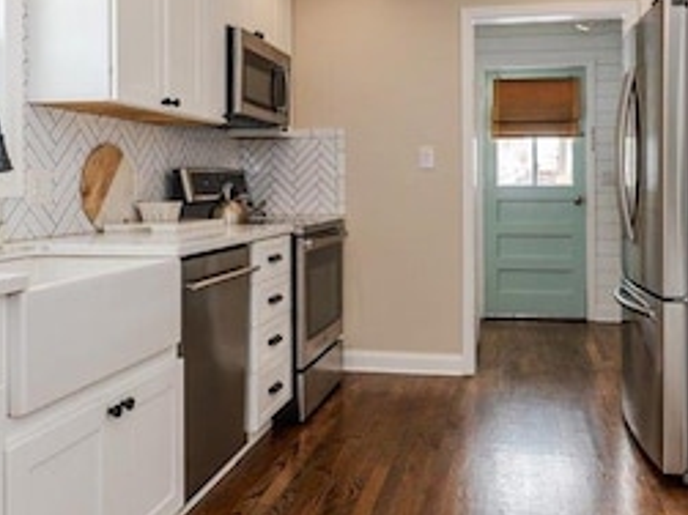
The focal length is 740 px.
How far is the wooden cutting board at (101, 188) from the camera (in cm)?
288.1
